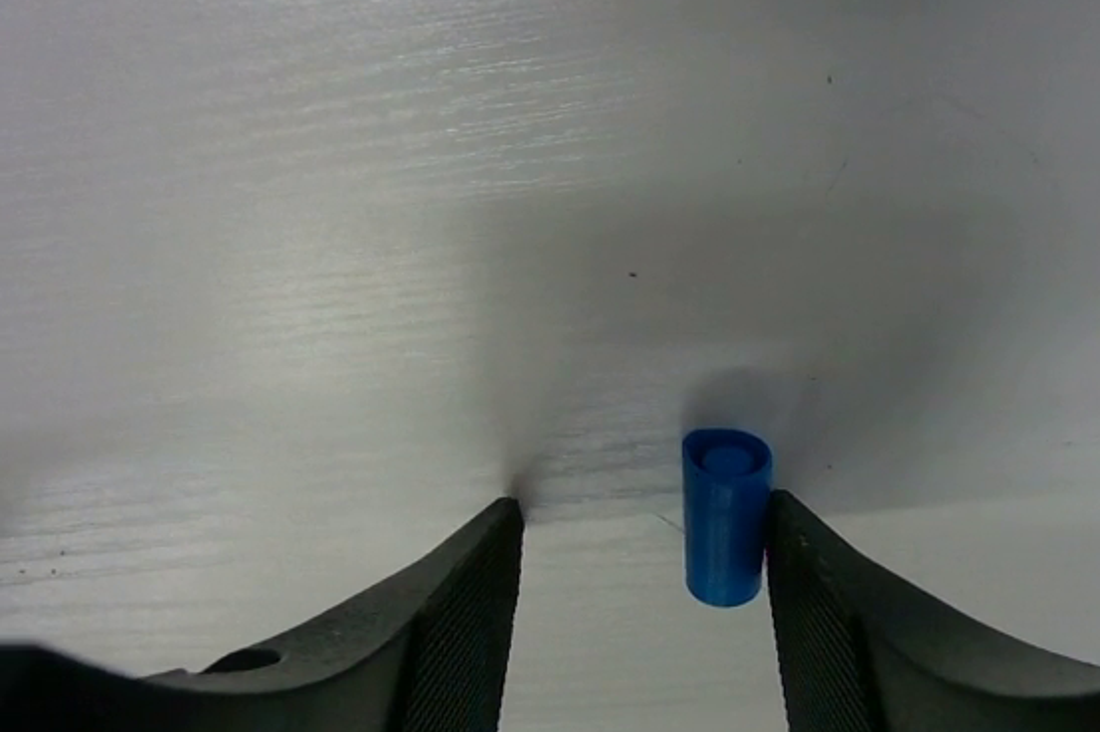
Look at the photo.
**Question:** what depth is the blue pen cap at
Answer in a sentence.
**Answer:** The distance from the camera to the blue pen cap is 13.5 centimeters.

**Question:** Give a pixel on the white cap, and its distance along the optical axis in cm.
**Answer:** This photo doesn't show any white cap.

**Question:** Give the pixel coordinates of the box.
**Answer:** I don't see any box in this image.

